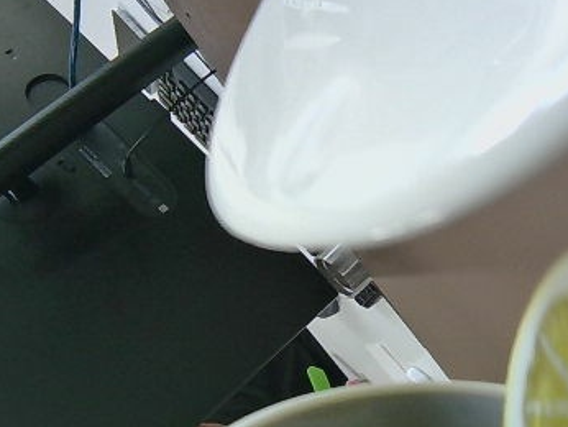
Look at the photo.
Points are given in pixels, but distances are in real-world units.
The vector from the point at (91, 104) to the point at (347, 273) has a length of 28.7 centimeters.
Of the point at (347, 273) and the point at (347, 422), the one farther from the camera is the point at (347, 273).
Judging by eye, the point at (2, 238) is 72.8 centimeters from the camera.
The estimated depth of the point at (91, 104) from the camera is 71.0 centimeters.
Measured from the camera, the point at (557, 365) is 12.0 centimeters away.
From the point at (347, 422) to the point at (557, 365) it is 4.1 centimeters.
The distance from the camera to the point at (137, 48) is 72.6 centimeters.
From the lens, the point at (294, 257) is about 75.8 centimeters away.
